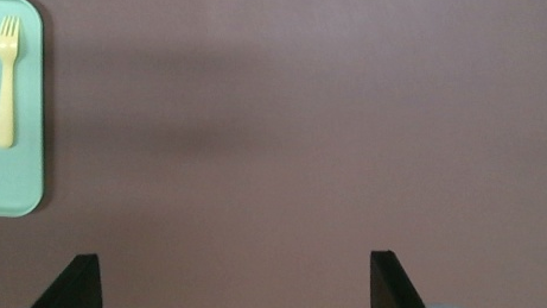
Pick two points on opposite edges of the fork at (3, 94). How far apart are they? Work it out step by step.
Actual size ≈ 15.8 cm
Edges: (1, 148), (8, 16)
Size in pixels = √((8 - 1)² + (148 - 16)²) = 132 px
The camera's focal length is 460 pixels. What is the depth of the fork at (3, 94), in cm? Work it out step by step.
Distance from the camera = focal length · actual size / size in pixels = 460 · 15.8 / 132 = 55.1 cm
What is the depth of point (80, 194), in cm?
56.3
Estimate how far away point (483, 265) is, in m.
0.56
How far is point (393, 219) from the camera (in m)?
0.56
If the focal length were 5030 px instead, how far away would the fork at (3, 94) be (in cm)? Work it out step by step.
Distance from the camera = focal length · actual size / size in pixels = 5030 · 15.8 / 132 = 602.1 cm
